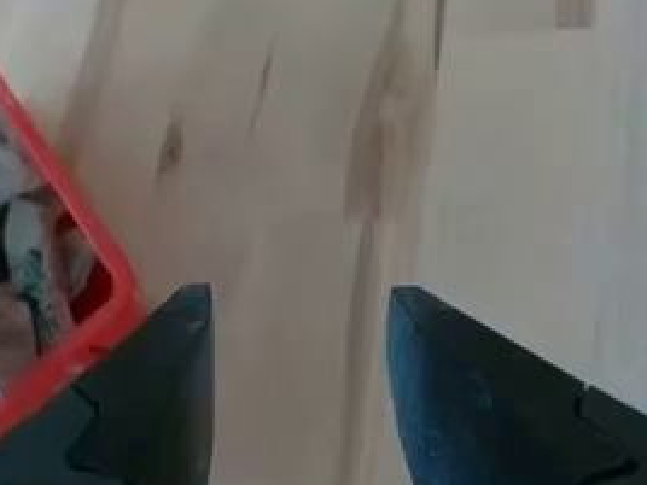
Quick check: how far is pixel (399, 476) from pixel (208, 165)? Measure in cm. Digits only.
11.0
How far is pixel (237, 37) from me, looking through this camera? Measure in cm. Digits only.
26.4
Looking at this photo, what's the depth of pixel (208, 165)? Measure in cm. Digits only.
24.8
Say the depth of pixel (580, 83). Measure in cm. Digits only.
22.6
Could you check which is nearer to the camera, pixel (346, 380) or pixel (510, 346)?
pixel (510, 346)
